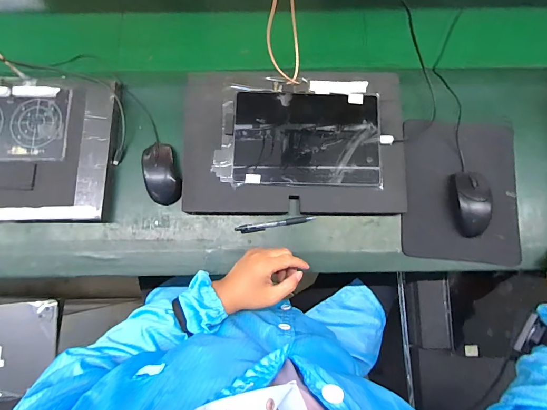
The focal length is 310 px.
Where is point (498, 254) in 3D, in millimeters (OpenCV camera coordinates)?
(383, 85, 527)

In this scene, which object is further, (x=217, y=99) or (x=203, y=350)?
(x=217, y=99)

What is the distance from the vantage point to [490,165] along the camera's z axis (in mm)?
573

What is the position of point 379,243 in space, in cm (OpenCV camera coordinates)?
(18.4, 6.8, 53.9)

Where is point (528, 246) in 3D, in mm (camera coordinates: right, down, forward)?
(441, 73, 535)

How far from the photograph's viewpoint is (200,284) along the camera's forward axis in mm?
470

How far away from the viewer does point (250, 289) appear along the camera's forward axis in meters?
0.455

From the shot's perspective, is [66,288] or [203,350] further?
[66,288]

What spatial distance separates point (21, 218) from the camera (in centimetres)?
51.4

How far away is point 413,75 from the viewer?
22.08 inches

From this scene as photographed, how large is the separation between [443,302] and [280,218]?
15.05 inches

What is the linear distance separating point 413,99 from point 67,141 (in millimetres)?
623

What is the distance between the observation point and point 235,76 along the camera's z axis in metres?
0.564

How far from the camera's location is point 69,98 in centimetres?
55.0

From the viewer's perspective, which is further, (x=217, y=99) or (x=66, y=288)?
(x=66, y=288)

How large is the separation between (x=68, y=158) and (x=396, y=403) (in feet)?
2.015

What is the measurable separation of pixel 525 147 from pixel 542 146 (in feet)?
0.104

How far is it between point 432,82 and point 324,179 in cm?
25.9

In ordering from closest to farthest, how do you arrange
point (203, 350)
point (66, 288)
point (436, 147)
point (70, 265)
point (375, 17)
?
point (203, 350)
point (70, 265)
point (436, 147)
point (375, 17)
point (66, 288)

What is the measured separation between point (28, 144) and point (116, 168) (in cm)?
14.7

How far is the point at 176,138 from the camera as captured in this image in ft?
1.845

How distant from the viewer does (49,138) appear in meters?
0.535

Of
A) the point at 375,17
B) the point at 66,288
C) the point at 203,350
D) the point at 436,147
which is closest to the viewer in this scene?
the point at 203,350
